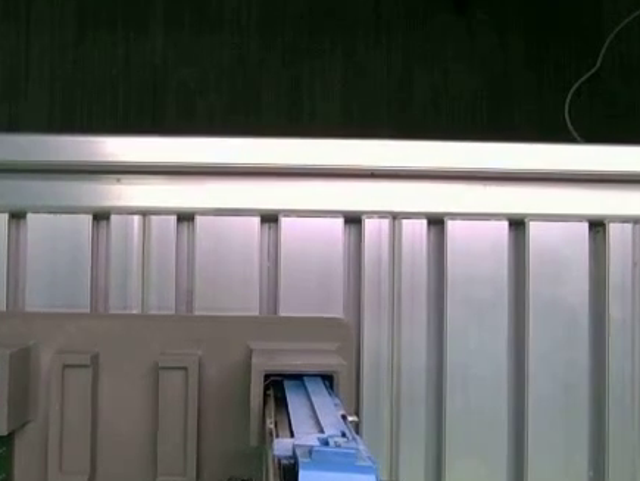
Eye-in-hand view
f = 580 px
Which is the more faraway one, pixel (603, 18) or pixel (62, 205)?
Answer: Pixel (603, 18).
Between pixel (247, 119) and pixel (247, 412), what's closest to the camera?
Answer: Pixel (247, 412).
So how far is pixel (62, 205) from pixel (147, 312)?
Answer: Around 0.065 metres.
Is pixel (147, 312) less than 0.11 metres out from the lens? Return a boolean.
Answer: False
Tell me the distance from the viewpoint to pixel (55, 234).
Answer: Around 0.264 metres.
